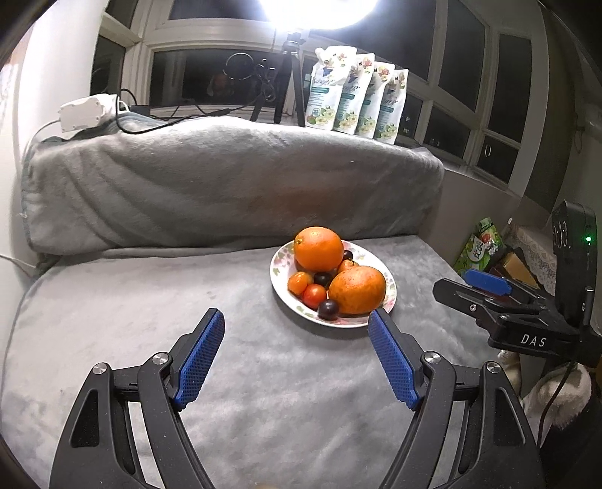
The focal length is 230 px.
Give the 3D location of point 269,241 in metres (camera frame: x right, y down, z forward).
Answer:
(-0.046, -0.014, 0.389)

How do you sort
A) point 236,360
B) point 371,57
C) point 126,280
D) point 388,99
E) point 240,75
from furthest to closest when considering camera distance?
point 240,75 > point 388,99 > point 371,57 > point 126,280 > point 236,360

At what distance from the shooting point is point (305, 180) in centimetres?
33.8

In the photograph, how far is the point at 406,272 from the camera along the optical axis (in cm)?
39.2

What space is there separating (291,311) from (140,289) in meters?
0.213

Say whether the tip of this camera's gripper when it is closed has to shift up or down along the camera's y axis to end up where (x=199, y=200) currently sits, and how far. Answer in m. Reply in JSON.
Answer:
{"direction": "up", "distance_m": 0.103}

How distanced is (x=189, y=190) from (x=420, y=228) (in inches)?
20.55

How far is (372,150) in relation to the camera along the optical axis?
35.7 centimetres

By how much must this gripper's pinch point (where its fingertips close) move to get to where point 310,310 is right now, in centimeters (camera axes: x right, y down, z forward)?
(1.7, 3.8, 14.1)

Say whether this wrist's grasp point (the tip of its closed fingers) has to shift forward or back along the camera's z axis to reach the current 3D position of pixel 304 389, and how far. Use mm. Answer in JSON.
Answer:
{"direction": "forward", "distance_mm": 72}

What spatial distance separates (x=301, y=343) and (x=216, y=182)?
0.756ft

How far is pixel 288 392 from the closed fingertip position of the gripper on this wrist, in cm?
12.6

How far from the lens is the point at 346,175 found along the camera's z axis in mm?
363

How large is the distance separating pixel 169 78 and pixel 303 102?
837mm

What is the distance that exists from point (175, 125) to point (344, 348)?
363 millimetres

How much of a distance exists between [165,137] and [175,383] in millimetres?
290

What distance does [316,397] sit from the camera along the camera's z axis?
0.640 ft

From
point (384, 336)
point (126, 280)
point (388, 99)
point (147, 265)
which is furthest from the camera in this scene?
point (388, 99)

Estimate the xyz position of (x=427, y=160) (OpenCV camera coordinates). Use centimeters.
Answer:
(27.8, -19.0, 41.1)

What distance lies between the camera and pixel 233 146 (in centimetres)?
27.5

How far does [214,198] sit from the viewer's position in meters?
0.301

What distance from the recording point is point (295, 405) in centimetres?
18.6

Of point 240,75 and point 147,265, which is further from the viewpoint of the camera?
point 240,75

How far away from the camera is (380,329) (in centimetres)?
10.2

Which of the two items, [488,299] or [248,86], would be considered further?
[248,86]

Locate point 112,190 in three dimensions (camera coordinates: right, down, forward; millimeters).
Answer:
(-258, -82, 240)

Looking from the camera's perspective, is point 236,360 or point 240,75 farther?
point 240,75
